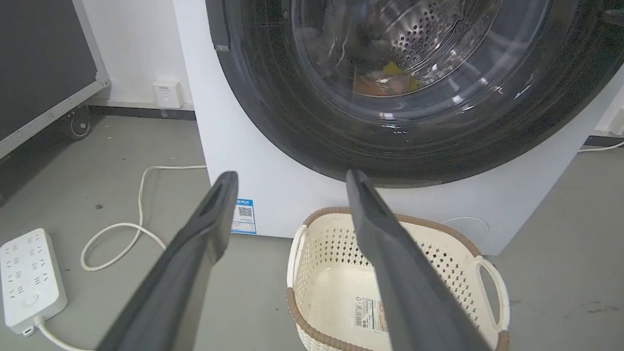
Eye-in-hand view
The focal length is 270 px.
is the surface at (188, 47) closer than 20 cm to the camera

no

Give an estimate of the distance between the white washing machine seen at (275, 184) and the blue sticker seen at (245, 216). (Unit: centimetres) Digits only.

11.7

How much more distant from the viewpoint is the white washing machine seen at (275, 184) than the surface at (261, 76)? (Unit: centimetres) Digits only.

16.3

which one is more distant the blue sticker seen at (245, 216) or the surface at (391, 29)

blue sticker seen at (245, 216)

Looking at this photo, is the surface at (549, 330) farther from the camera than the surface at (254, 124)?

yes

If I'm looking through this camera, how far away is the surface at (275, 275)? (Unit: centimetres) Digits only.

58.2

